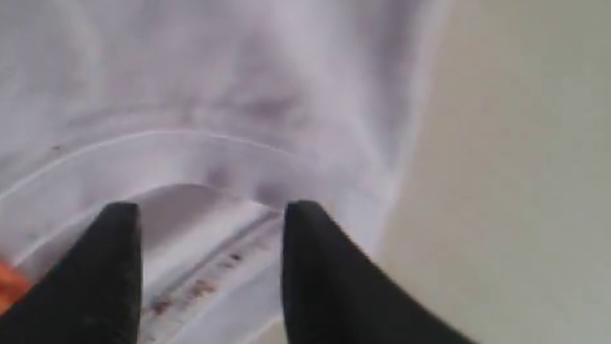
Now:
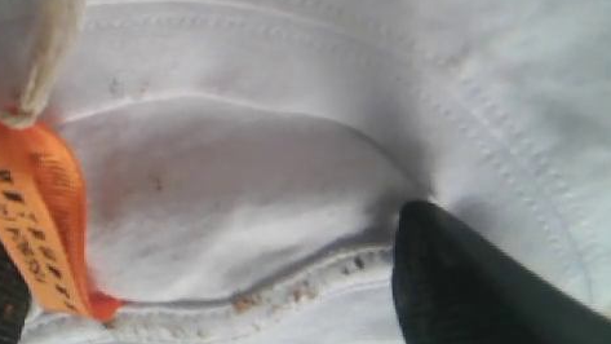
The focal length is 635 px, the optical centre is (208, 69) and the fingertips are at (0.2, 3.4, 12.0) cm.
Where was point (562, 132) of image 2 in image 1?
[270, 116]
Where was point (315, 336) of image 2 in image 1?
[240, 319]
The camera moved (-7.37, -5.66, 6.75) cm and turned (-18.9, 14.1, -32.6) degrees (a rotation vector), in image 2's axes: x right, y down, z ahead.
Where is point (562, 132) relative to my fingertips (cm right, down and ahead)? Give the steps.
Match in image 1: (270, 116)
Lens distortion: small
Corrected for the turn = (270, 116) rotated by (18.9, -14.1, 32.6) degrees = (143, -105)
Parallax in x = 143 - 562 = -419 px
Pixels from centre = 143 - 208 = -65 px
Depth = (focal length * move right - pixels from centre * move ahead) / parallax = (635 * (-7.37) - (-65) * 6.75) / (-419) = (-4679.95 - (-438.75)) / (-419) = -4241.2 / (-419) = 10.1 cm
Right of the camera = (x - centre x) * depth / focal length = (562 - 208) * 10.1 / 635 = 5.6 cm
Down from the camera = (y - centre y) * depth / focal length = (132 - 69) * 10.1 / 635 = 1.0 cm
Offset = (right, down, depth) - fingertips = (5.6, 1.0, 10.1) - (0.2, 3.4, 12.0) = (5.4, -2.4, -1.9) cm
Between the fingers? no
